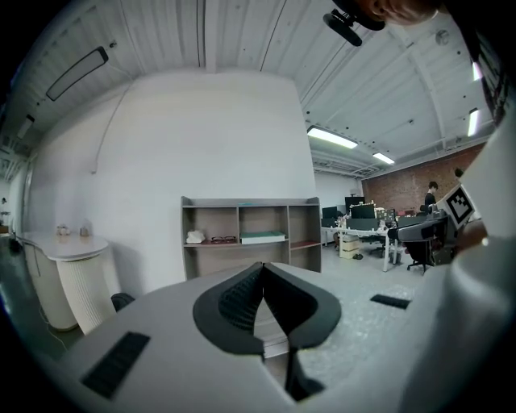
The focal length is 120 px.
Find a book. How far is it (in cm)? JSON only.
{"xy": [264, 238], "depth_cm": 63.4}
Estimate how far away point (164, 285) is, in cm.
61.2
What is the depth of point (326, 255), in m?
2.862
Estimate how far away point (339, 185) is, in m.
4.042
